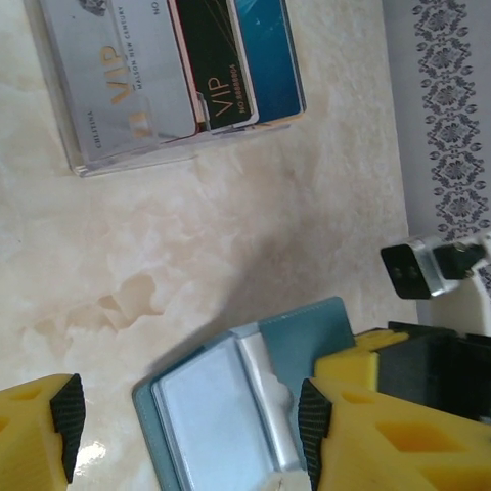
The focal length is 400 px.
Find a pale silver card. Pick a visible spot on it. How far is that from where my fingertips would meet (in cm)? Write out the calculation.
Where the fingertips would meet: at (192, 395), depth ≈ 9.4 cm
Pale silver card: at (124, 84), depth ≈ 19.3 cm
Forward = object depth - fingertip depth = 19.3 - 9.4 = 9.9 cm
Right of the fingertips ≈ -3.2 cm
Down from the fingertips ≈ -11.3 cm
Distance = √(forward² + right² + down²) = √(9.9² + (-3.2)² + (-11.3)²) = 15.4 cm
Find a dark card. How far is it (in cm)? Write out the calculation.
Location: (206, 19)
Edge pixels: (192, 66), (242, 53)
Span in pixels = √((242 - 192)² + (66 - 53)²) = 52 px
True span ≈ 2.8 cm
Depth = focal length · true span / span in pixels = 400 · 2.8 / 52 = 21.5 cm
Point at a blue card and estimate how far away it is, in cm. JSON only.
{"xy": [262, 17], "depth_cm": 22.2}
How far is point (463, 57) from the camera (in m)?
0.62
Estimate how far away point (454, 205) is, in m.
0.64
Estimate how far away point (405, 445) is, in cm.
7.0
